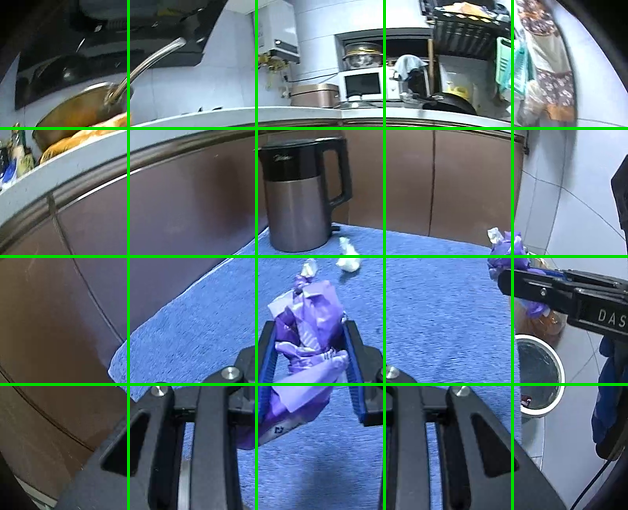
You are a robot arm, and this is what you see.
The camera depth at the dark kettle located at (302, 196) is 19.3 in.
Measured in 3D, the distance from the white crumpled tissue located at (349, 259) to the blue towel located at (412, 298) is 5.4 in.
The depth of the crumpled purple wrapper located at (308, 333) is 4.3 in.
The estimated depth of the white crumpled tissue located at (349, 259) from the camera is 17.4 in.
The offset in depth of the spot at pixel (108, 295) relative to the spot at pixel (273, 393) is 8.8 in.
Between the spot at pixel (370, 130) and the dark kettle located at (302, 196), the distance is 30.4 in.
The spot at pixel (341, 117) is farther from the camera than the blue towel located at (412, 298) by 25.1 in.
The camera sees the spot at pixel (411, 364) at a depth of 10.5 in.
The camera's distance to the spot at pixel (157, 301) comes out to 16.0 in.
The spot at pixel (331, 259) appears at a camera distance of 19.5 in.
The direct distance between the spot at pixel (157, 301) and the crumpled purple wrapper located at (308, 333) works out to 16.8 in.
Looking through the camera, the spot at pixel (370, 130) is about 39.3 in away.
